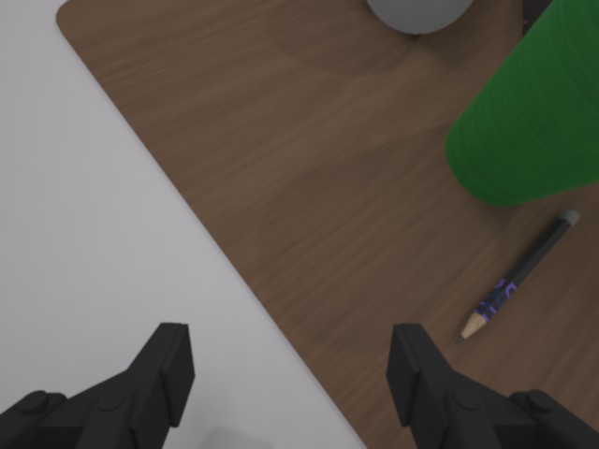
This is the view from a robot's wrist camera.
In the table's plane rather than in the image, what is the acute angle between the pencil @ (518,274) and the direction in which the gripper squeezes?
39 degrees.
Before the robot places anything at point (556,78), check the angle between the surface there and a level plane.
82 degrees.
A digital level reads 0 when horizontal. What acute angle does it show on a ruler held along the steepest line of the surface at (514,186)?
83 degrees.
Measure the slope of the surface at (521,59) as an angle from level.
82 degrees.
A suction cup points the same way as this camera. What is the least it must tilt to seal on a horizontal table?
23 degrees.
